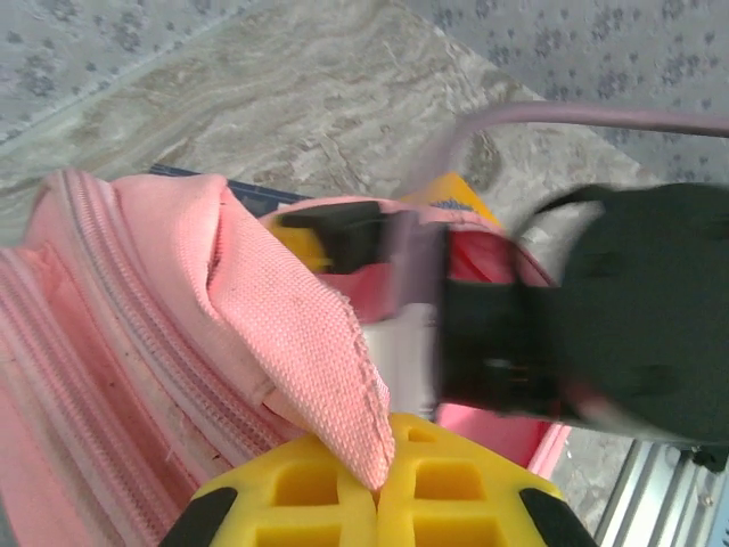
### the depth at point [658, 49]? Answer in centimeters.
59.7

### I want the one farther from the camera, point [653, 418] or point [598, 178].
point [598, 178]

### How far away does point [144, 153] sit from the point where this was shot? Answer in centimeters.
50.3

### What's the range from the camera to point [230, 115]? Answer in centimeters.
54.9

### Quick one: depth of point [255, 402]? Answer in centimeters.
9.2

